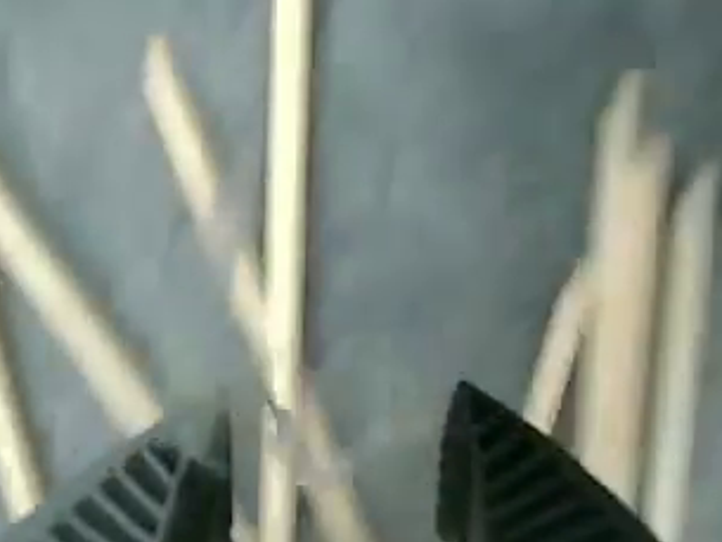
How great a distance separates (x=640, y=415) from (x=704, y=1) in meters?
0.081

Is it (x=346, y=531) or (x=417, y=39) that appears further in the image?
(x=346, y=531)

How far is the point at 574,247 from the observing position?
0.204 metres

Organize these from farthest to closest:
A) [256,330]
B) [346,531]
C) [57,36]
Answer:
[346,531] → [256,330] → [57,36]

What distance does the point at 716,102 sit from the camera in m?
0.197

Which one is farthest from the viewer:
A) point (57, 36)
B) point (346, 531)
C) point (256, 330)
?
point (346, 531)

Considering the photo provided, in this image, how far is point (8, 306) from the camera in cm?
19.8

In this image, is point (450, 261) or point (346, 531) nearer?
point (450, 261)

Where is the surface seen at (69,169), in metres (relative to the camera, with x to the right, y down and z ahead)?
(-0.052, -0.018, 0.189)

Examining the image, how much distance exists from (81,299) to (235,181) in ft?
0.122

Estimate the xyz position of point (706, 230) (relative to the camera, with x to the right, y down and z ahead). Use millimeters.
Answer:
(65, -8, 204)

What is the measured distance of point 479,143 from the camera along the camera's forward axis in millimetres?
195

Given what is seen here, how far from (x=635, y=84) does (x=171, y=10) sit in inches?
3.28

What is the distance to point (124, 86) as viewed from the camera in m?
0.184

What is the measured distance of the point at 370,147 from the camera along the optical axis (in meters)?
0.193

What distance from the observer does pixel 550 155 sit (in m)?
0.197

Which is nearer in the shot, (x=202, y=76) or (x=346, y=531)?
(x=202, y=76)

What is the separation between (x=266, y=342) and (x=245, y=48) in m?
0.056

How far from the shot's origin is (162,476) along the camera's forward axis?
0.360 ft

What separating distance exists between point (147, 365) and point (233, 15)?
69mm

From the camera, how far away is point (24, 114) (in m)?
0.184

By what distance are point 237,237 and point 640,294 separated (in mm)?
77

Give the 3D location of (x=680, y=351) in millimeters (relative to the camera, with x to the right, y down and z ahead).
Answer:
(61, 15, 209)
